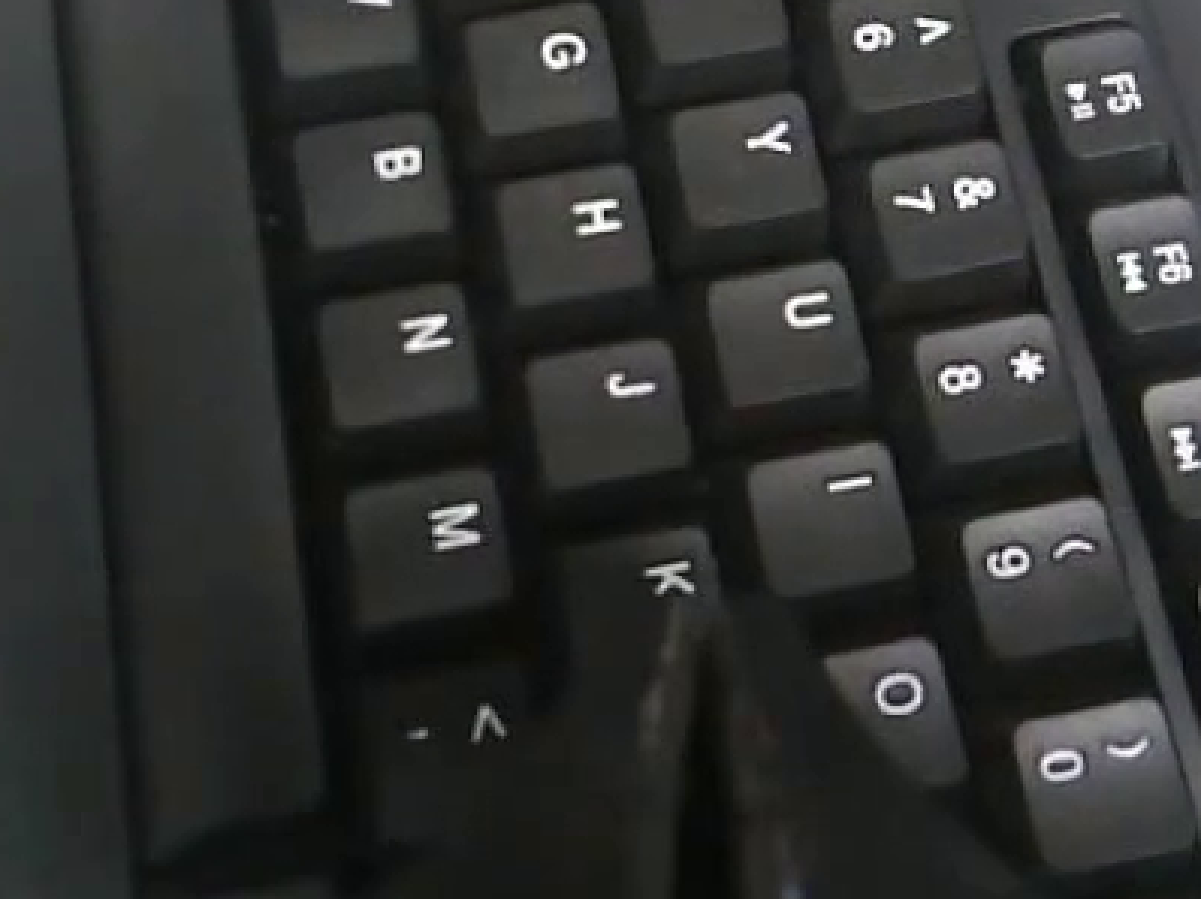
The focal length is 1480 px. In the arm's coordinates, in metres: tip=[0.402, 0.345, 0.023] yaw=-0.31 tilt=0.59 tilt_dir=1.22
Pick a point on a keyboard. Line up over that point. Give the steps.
Keyboard: at (532, 64)
Going straight down, the gripper lands at: (688, 773)
Offset right in the picture ≈ -0.018 m
Offset up in the picture ≈ 0.072 m
Picture right, in the arm's axes = (cos(yaw), sin(yaw)) = (cos(-0.31), sin(-0.31)) = (0.952, -0.305)
Picture up, in the arm's axes = (-sin(yaw), cos(yaw)) = (0.305, 0.952)
Move = offset right × picture right + offset up × picture up = -0.018 × (0.952, -0.305) + 0.072 × (0.305, 0.952) = (0.005, 0.074) m
Goal = tip + move = (0.402, 0.345) + (0.005, 0.074) = (0.407, 0.419) m
Length of the move = √(0.005² + 0.074²) = 0.074 m
Lined up before moving (within 0.02 m)? 0.074 ≥ 0.02, so no
